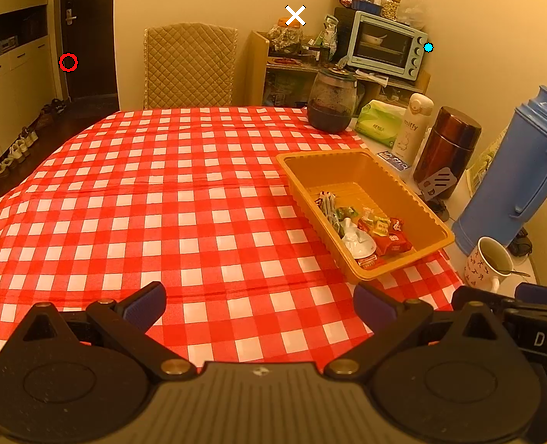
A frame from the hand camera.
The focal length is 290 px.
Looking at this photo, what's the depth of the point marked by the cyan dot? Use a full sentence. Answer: Looking through the camera, the point marked by the cyan dot is about 117 cm away.
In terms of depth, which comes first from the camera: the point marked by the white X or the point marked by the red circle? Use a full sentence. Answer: Between the point marked by the white X and the point marked by the red circle, the one more in the foreground is the point marked by the white X.
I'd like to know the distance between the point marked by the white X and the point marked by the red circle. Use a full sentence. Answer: The distance of the point marked by the white X from the point marked by the red circle is about 262 cm.
